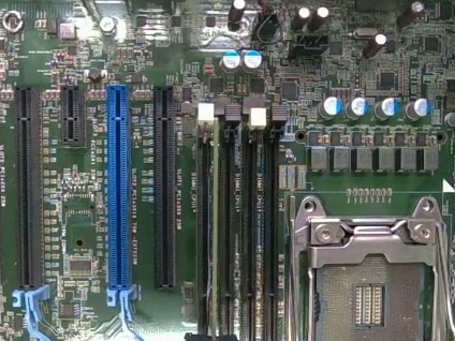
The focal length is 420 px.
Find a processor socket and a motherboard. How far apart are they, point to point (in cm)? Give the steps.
Processor socket: at (371, 308), depth ≈ 19.8 cm
Motherboard: at (112, 182), depth ≈ 18.9 cm
Offset across the image ≈ 13.4 cm
Depth offset = 19.8 − 18.9 = 0.9 cm
Straight-line distance = √(offset across the image² + depth offset²) = √(13.4² + 0.9²) = 13.4 cm
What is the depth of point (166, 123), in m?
0.192
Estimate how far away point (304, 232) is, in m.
0.196
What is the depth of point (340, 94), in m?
0.196
